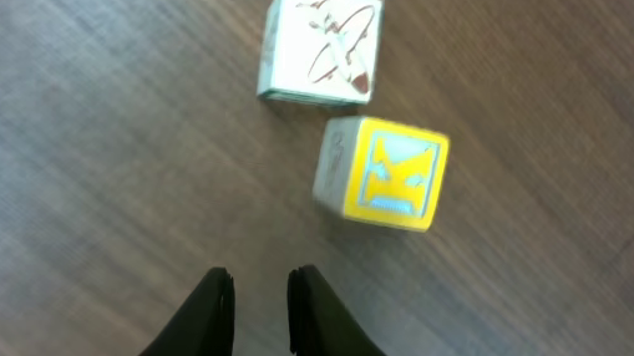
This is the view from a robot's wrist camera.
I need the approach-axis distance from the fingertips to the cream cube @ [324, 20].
4.6 cm

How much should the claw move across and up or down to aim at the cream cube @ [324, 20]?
right 1.7 cm, then up 5.4 cm

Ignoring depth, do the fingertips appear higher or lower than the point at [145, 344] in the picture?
higher

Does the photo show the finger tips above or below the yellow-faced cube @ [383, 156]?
below

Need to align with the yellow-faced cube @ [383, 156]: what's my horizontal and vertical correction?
right 3.5 cm, then up 1.7 cm

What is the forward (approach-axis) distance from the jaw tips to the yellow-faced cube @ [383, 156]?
3.5 cm

